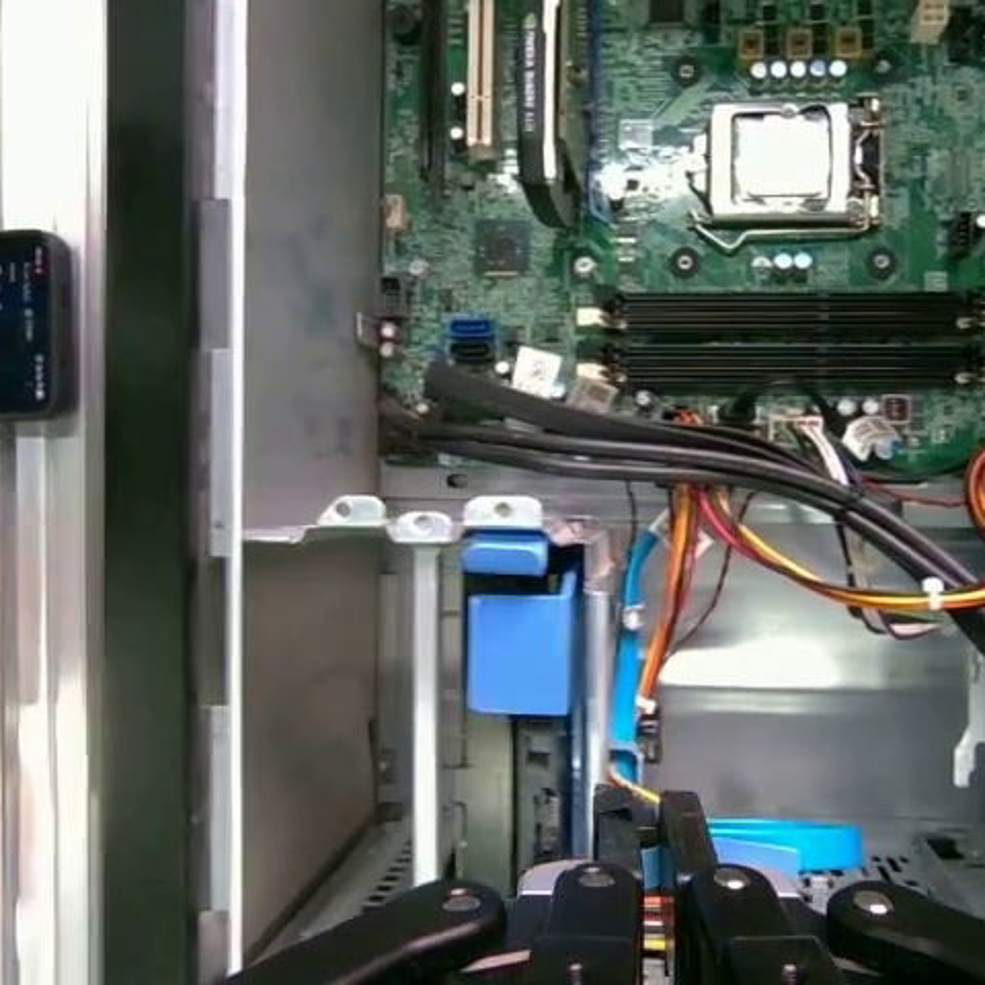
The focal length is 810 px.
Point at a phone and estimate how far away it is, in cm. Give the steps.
Position in the image: (9, 317)
Edge pixels: (9, 232), (9, 419)
Span in pixels = 419 - 232 = 187 px
True span ≈ 7.8 cm
Distance from the camera = focal length × true span / span in pixels = 810 × 7.8 / 187 = 33.8 cm
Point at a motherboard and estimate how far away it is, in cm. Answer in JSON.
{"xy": [719, 210], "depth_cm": 30.7}
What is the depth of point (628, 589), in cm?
26.1
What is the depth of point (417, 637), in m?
0.182
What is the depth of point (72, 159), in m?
0.350
